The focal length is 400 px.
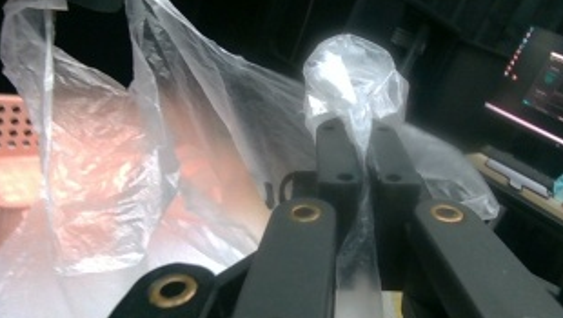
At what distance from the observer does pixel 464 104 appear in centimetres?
188.0

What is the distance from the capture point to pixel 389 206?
0.264 feet

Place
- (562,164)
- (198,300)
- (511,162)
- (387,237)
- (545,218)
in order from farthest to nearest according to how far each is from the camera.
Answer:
(562,164) > (511,162) > (545,218) > (387,237) > (198,300)

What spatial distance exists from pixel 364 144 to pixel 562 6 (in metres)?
2.093

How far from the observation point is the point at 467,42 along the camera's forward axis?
186.6cm

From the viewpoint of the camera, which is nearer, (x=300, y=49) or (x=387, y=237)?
(x=387, y=237)

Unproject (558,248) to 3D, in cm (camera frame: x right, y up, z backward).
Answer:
(102.4, -33.1, -137.2)

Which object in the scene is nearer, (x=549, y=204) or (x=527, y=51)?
(x=549, y=204)

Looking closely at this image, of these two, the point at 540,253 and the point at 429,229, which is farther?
the point at 540,253

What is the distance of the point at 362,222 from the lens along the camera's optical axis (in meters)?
0.085

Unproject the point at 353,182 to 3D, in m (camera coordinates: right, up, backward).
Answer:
(0.015, -0.005, -0.083)

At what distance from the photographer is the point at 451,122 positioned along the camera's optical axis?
1.927m

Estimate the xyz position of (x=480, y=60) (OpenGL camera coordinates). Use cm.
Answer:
(97.7, 48.1, -182.6)

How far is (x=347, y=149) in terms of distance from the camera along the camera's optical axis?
0.096m

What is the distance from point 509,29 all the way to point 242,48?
129.1 cm

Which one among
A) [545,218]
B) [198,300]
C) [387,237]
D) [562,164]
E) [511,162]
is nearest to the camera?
[198,300]

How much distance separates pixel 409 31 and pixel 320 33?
758 millimetres

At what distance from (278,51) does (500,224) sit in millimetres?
1130

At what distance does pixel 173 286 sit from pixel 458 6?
228.0 cm

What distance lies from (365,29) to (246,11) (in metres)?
0.489

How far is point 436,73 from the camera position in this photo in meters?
1.974

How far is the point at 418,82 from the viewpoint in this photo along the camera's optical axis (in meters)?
2.041

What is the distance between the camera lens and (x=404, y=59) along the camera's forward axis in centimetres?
203.9
